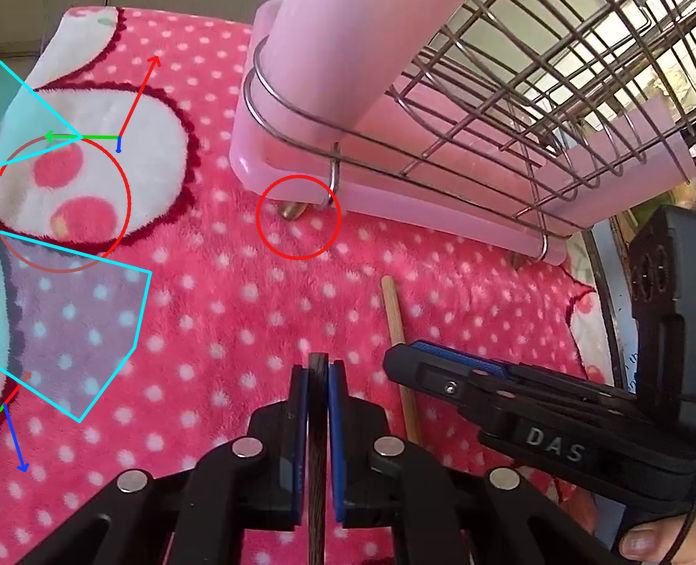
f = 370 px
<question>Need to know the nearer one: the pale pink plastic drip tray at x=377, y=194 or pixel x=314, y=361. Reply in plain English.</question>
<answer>Pixel x=314, y=361, it seems.</answer>
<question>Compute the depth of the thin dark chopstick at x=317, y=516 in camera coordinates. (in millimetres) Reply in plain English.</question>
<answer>Its depth is about 110 mm.</answer>
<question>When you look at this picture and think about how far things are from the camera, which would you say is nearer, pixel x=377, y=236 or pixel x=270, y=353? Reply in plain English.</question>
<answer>Pixel x=270, y=353 is in front.</answer>
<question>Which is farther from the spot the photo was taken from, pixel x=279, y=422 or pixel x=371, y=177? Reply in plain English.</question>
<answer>Pixel x=371, y=177 is further away.</answer>
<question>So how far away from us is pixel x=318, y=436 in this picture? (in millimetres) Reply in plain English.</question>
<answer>I'd estimate 115 mm.</answer>
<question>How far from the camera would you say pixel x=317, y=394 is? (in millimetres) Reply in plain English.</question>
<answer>117 mm, roughly.</answer>
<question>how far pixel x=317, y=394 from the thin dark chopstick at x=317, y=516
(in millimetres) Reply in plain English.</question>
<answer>approx 45 mm</answer>
